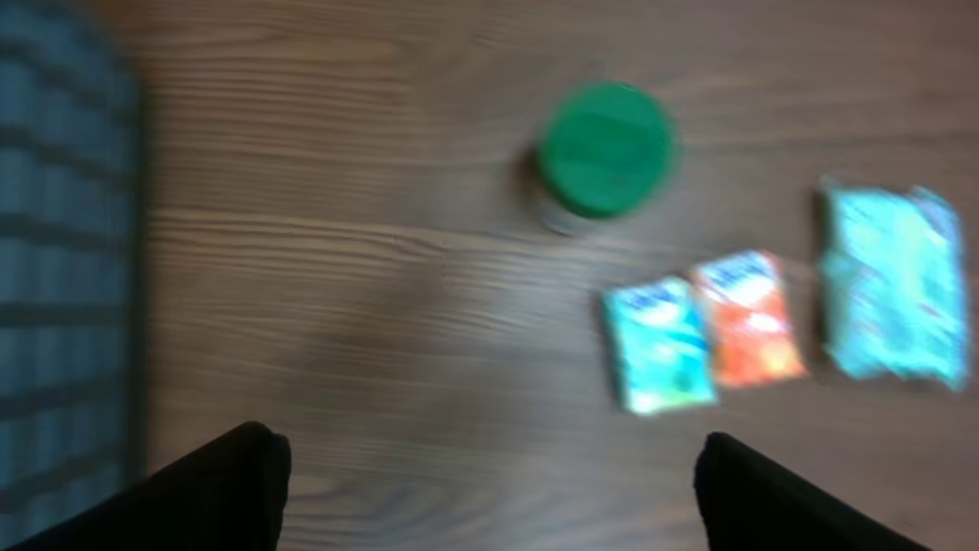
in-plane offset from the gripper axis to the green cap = right by 6 centimeters, up by 2 centimeters
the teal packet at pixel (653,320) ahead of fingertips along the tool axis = 18 centimeters
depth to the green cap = 24 centimeters
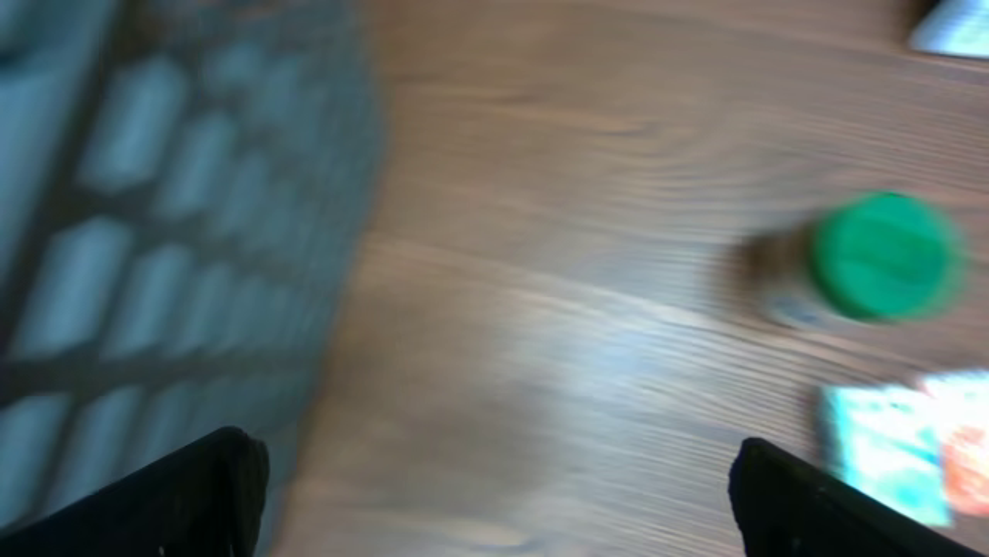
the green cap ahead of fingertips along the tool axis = 16 centimeters
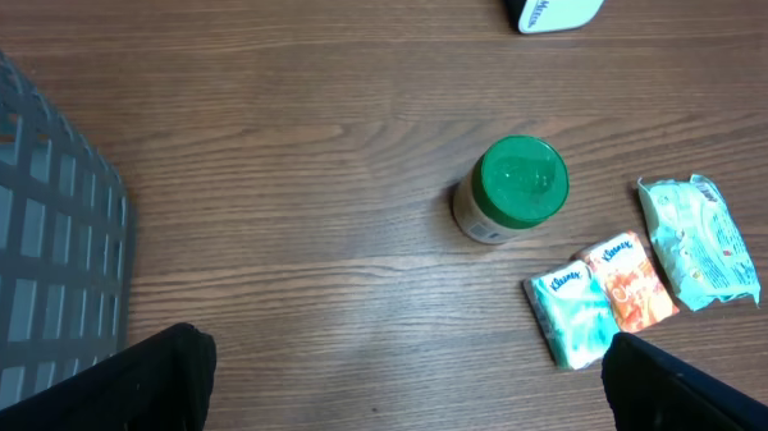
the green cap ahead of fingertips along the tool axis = 20 centimeters
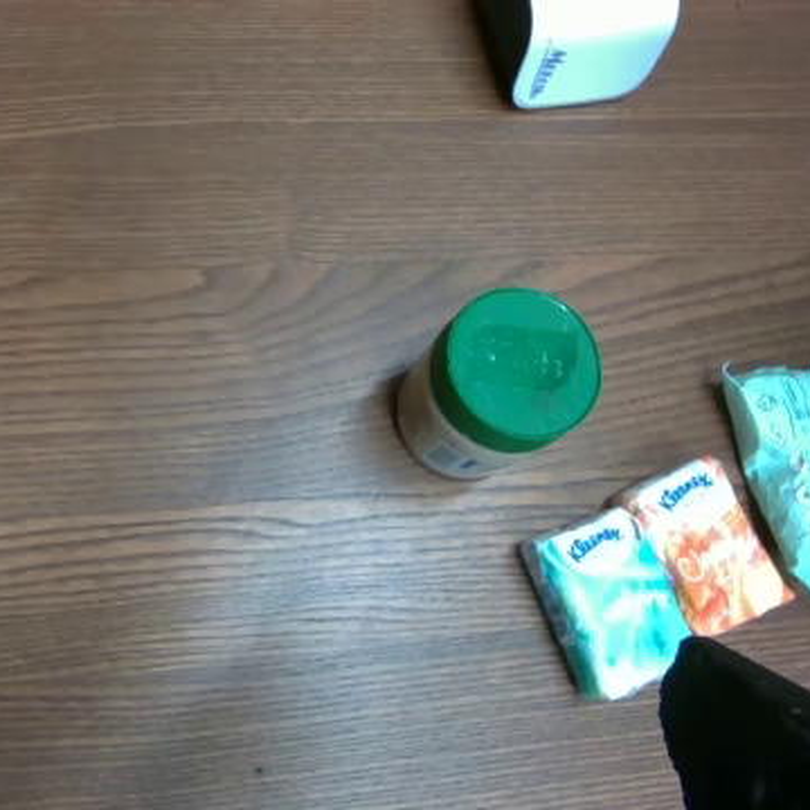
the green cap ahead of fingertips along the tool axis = 20 centimeters
